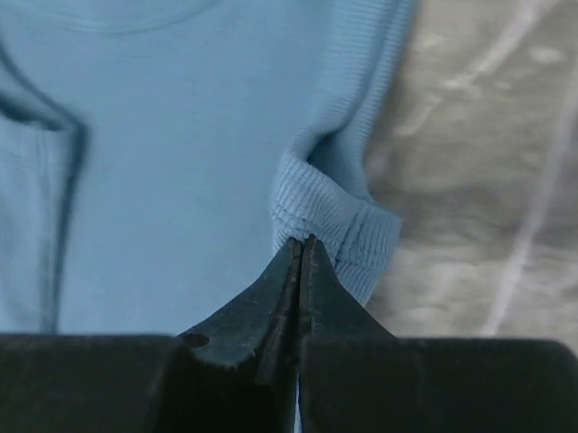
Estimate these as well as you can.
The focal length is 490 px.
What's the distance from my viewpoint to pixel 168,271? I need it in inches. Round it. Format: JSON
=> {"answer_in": 9}
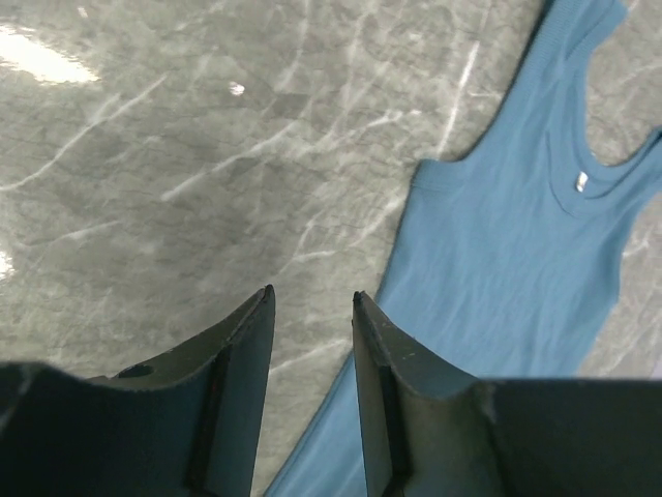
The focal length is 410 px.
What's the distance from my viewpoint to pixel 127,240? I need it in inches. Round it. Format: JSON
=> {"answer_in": 8}
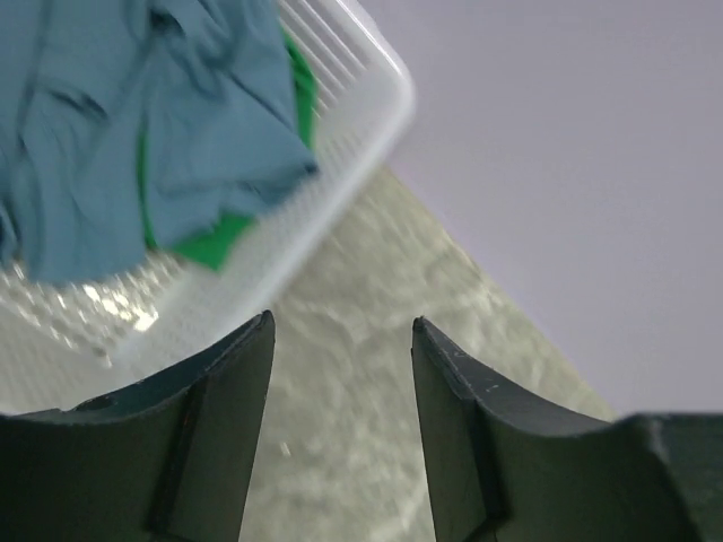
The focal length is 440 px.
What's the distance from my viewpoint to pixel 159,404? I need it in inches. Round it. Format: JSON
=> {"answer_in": 3}
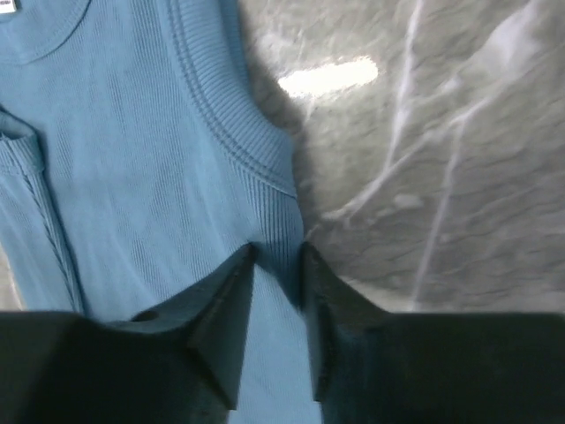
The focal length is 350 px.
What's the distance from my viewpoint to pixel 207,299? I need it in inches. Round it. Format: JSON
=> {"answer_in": 3}
